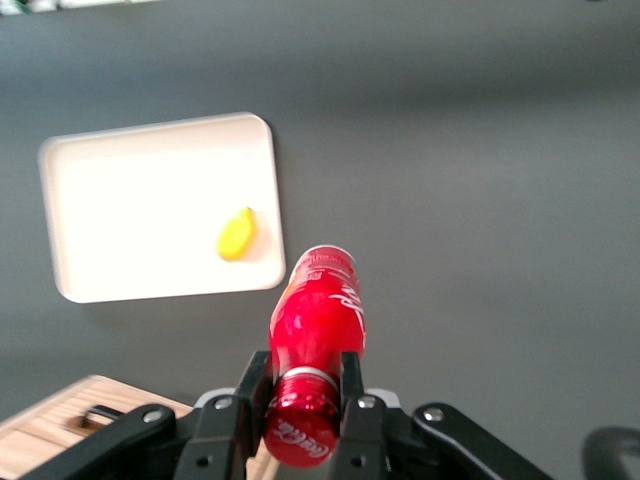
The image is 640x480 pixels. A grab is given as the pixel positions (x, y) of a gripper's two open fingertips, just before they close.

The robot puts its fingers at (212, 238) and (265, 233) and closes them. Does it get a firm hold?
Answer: Yes

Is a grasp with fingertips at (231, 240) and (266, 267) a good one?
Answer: No

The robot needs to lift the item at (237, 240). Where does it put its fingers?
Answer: [[223, 221], [258, 248]]

